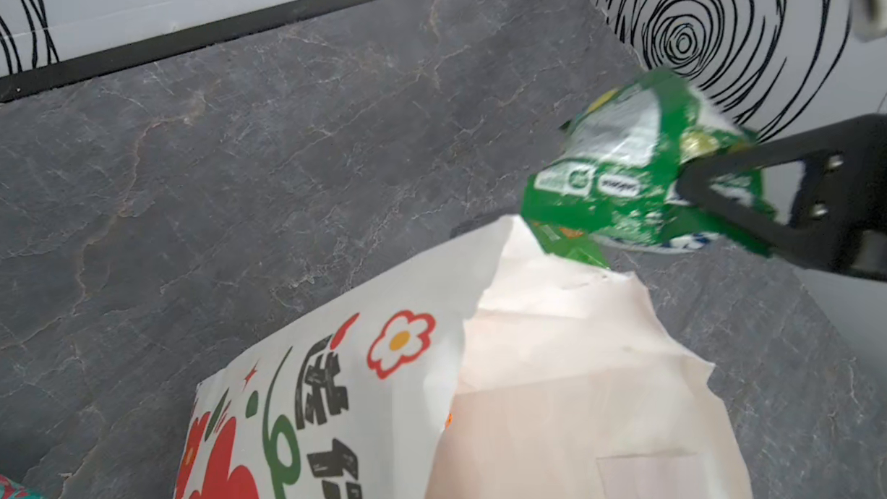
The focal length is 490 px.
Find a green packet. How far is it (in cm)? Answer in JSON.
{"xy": [602, 196], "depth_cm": 29.1}
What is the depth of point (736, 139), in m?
0.28
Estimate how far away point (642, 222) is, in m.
0.29
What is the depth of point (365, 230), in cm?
42.3
